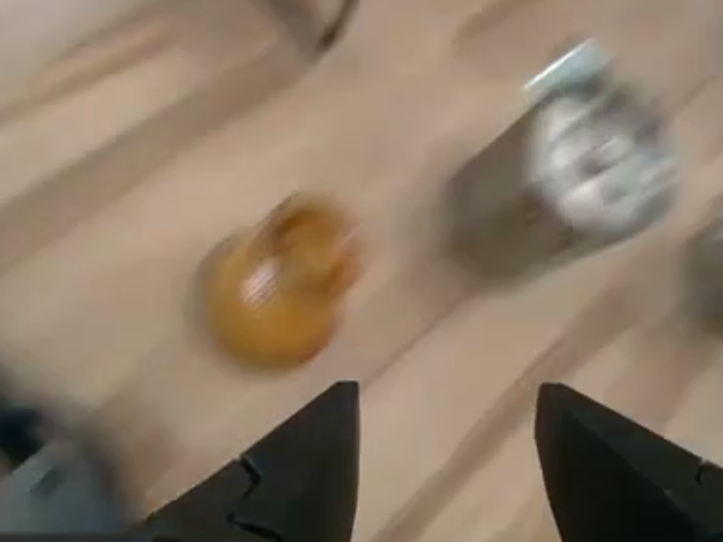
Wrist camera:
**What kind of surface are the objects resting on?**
A light wood-look surface

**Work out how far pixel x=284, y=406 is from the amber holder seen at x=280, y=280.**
~2.1 inches

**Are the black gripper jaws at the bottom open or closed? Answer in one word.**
Open

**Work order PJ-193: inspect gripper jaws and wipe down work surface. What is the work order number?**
PJ-193

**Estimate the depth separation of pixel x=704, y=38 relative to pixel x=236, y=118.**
~3.0 inches

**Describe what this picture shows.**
A blurry view past two black gripper jaws shows a shiny amber-coloured rounded object and a silvery metallic cylinder on a light wood-grain surface, with other items partly in view at the edges.

